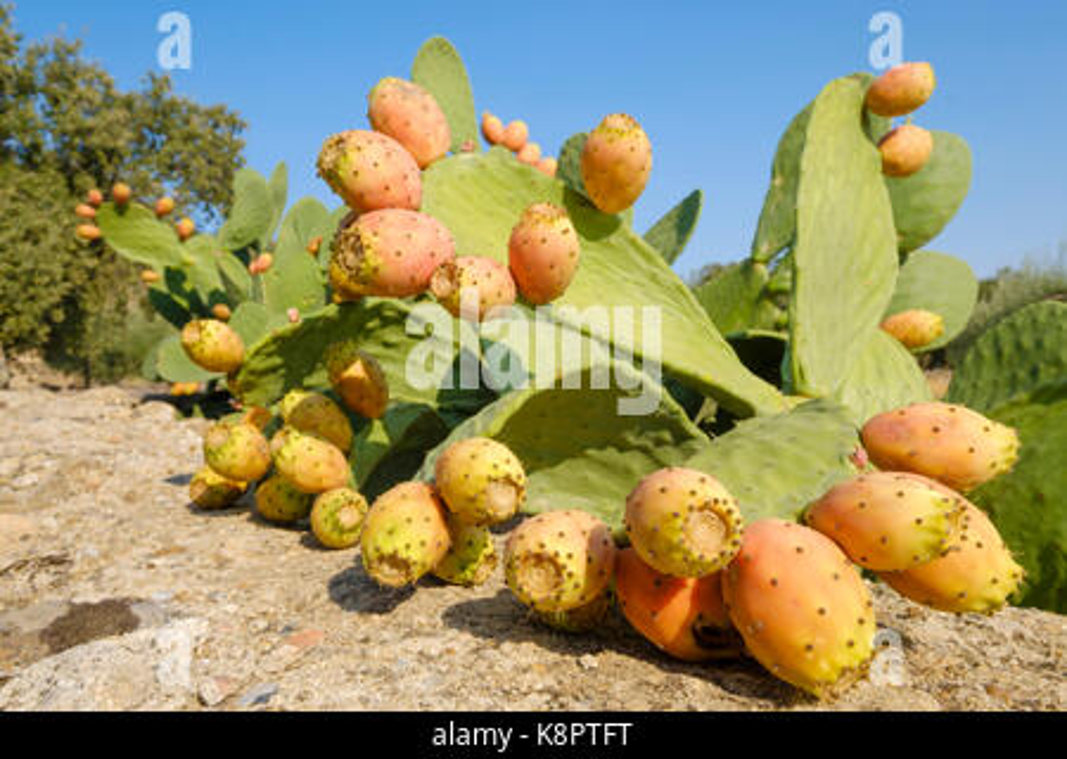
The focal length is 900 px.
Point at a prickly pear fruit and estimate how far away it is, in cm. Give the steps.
Pixel: (800, 606)
Edges: (750, 525), (847, 684)
Size in pixels = sqrt((847 - 750)^2 + (684 - 525)^2) = 186 px
Actual size: about 7.3 cm
Depth = focal length * actual size / size in pixels = 900 * 7.3 / 186 = 35.3 cm
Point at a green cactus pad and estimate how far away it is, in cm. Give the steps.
Pixel: (598, 276)
Edges: (442, 162), (783, 404)
Size in pixels = sqrt((783 - 442)^2 + (404 - 162)^2) = 418 px
Actual size: about 26.9 cm
Depth = focal length * actual size / size in pixels = 900 * 26.9 / 418 = 57.9 cm
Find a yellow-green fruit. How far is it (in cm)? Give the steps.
Pixel: (963, 572)
Edges: (902, 594), (1011, 553)
Size in pixels = sqrt((1011 - 902)^2 + (594 - 553)^2) = 116 px
Actual size: about 4.9 cm
Depth = focal length * actual size / size in pixels = 900 * 4.9 / 116 = 38.0 cm
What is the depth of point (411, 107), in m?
0.519
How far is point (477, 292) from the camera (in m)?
0.449
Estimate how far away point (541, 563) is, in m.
0.391
